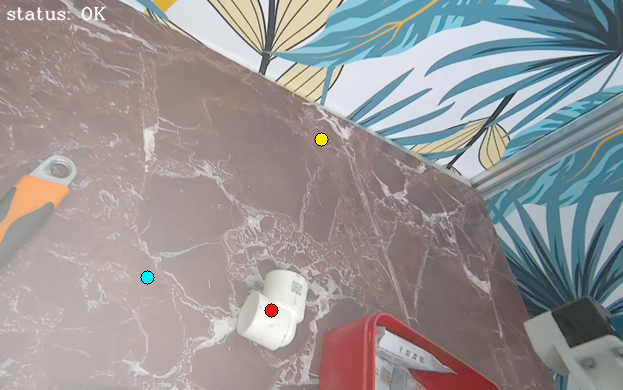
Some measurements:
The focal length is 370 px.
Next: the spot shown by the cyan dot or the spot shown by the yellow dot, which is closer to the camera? spot shown by the cyan dot
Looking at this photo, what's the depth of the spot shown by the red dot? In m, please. 0.286
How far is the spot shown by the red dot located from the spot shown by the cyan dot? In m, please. 0.097
